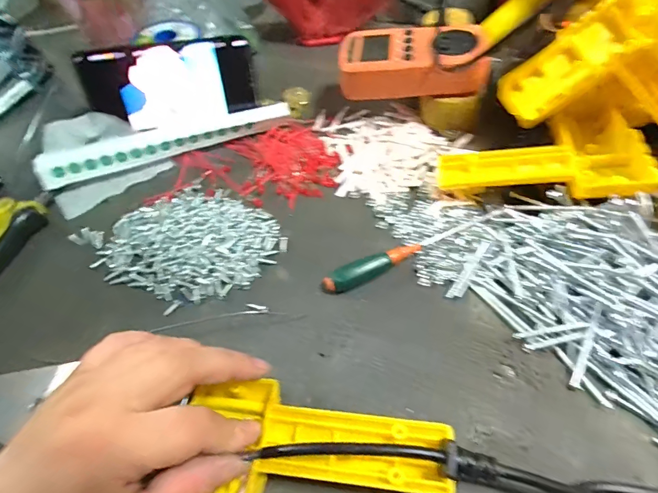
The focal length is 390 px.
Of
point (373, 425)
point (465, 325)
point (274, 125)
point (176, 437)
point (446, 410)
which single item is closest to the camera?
point (176, 437)

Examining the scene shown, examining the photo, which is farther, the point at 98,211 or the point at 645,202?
the point at 98,211

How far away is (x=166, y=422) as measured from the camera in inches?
7.09

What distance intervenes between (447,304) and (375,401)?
0.086m

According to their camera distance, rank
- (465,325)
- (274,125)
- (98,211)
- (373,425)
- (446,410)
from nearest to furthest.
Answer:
(373,425), (446,410), (465,325), (98,211), (274,125)

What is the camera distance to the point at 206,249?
1.003 ft

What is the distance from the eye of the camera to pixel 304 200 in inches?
13.50

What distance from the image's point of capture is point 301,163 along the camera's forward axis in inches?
14.15

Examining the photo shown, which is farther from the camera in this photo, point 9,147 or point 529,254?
point 9,147

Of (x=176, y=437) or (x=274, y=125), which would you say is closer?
(x=176, y=437)

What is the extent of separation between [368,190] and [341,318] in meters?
0.123

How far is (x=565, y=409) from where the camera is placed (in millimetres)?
232

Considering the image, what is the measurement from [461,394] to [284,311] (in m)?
0.129

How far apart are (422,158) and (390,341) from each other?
0.177 meters

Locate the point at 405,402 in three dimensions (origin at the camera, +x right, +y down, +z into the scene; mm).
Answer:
(47, 96, 240)

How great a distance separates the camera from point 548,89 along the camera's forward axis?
13.16 inches

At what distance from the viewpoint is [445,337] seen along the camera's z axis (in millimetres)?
264

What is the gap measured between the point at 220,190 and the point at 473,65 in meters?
0.243

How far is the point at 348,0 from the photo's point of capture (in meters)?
0.484

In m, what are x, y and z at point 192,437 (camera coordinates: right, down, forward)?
(-0.063, 0.087, 0.180)

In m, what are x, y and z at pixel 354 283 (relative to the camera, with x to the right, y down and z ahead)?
(0.018, 0.027, 0.285)

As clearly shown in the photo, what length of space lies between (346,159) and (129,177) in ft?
0.646

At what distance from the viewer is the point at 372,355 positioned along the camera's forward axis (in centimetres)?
25.9
